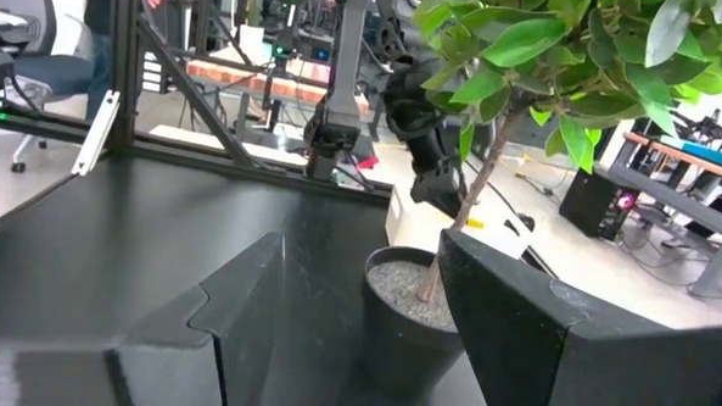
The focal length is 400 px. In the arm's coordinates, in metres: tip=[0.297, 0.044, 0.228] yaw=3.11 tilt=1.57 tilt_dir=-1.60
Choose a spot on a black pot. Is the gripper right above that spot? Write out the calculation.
Black pot: at (412, 352)
Going straight down, the gripper lands: below the image
Offset right in the image ≈ 0.096 m
Offset up in the image ≈ 0.158 m
Image right, in the arm's axes = (cos(yaw), sin(yaw)) = (cos(3.11), sin(3.11)) = (-1.000, 0.032)
Image up, in the arm's axes = (-sin(yaw), cos(yaw)) = (-0.032, -1.000)
Move = offset right × image right + offset up × image up = 0.096 × (-1.000, 0.032) + 0.158 × (-0.032, -1.000) = (-0.101, -0.155) m
New position = tip + move = (0.297, 0.044) + (-0.101, -0.155) = (0.196, -0.111) m
Distance to move = √((-0.101)² + (-0.155)²) = 0.185 m
Lined up (within 0.02 m)? 0.185 ≥ 0.02, so no
